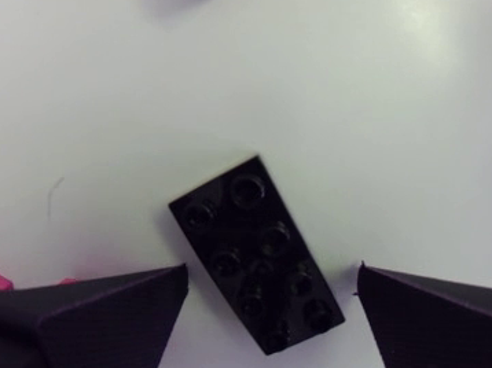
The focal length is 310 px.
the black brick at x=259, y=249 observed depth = 107 mm
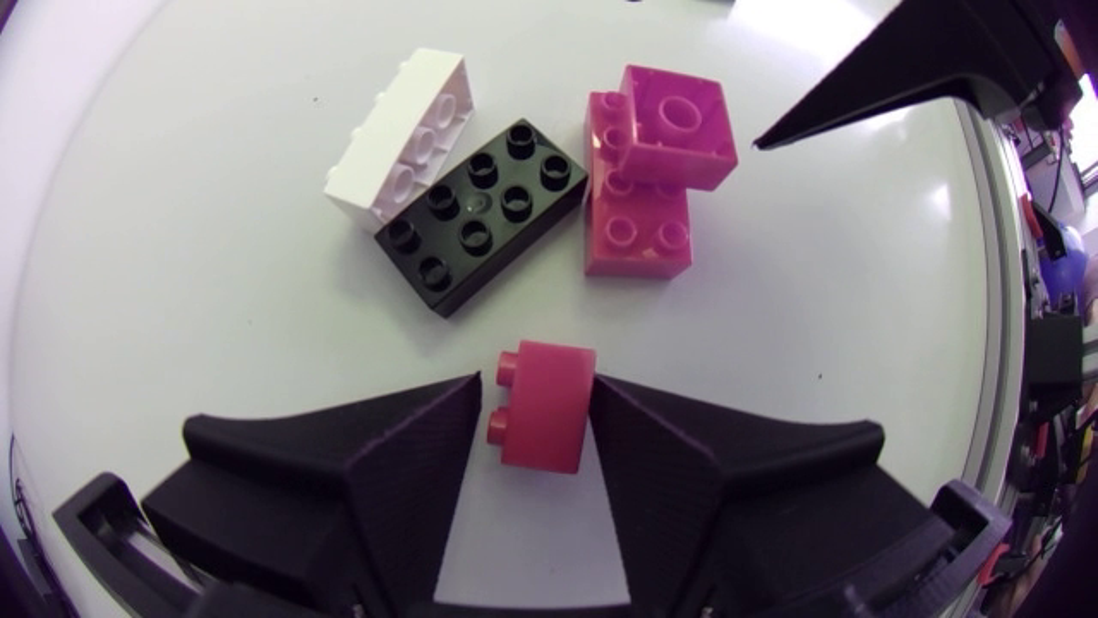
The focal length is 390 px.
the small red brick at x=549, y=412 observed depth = 88 mm
